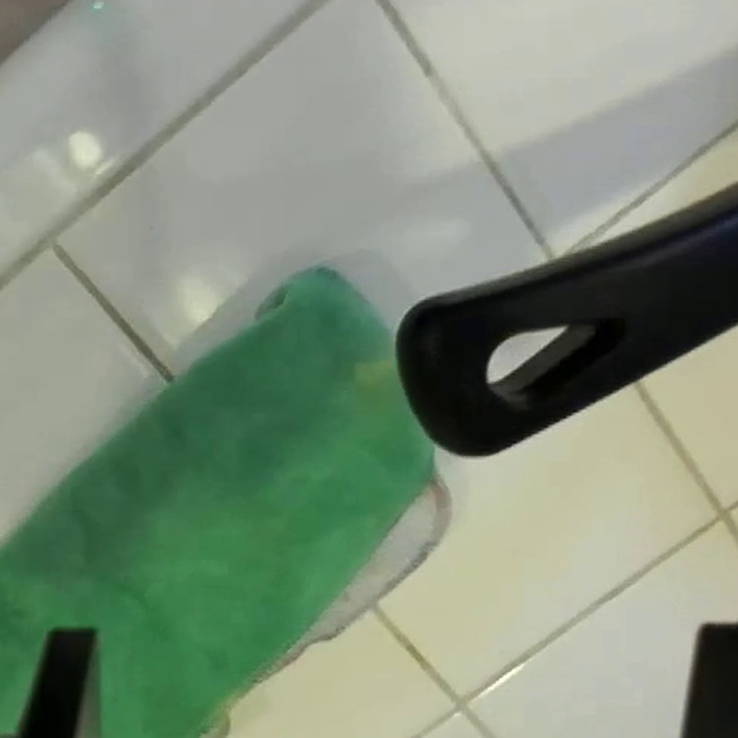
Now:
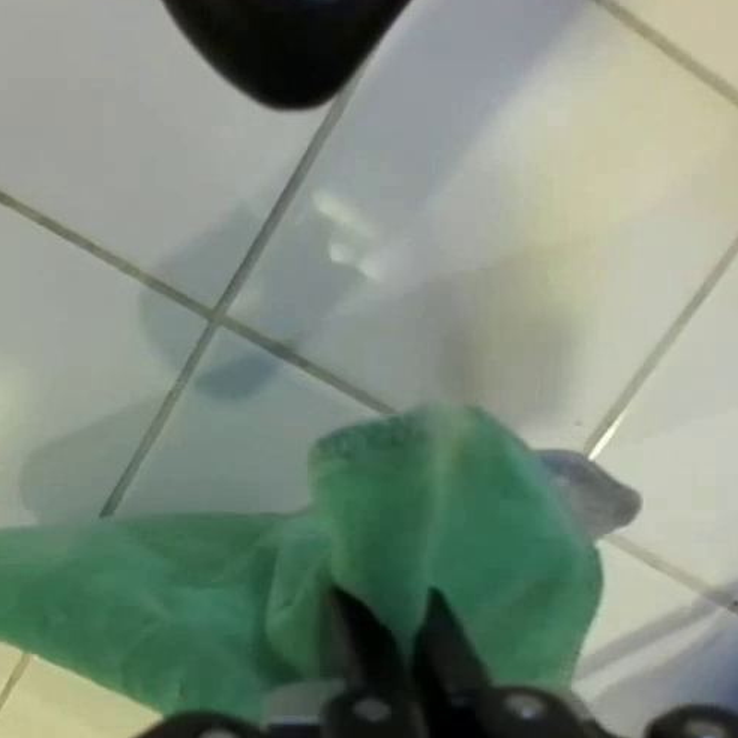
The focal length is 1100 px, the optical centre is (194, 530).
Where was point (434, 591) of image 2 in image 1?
moved
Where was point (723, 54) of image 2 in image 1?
[695, 432]
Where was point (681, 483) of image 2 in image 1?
[558, 720]
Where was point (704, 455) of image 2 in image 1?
[581, 704]
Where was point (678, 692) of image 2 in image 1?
out of view
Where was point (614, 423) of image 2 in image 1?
[527, 662]
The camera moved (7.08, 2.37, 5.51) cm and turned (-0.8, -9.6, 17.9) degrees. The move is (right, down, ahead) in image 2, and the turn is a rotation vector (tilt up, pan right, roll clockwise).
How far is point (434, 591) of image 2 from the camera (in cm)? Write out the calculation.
Same point in image 1: it moved, so can't triangulate
Depth ≈ 16.1 cm
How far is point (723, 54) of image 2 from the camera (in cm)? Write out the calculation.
Same point in image 1: (695, 432)
Lens distortion: small
With the camera's turn undone = (695, 432) rotated by (0.8, 9.6, -17.9) degrees = (872, 212)
Shift in y = 212 - 54 = 158 px
Pixels from centre = 212 - 530 = -318 px
Depth = (focal length × move down - pixels from centre × move ahead) / shift = (1100 × 2.37 - (-318) × 5.51) / 158 = (2607 - (-1752.18)) / 158 = 4359.18 / 158 = 27.6 cm
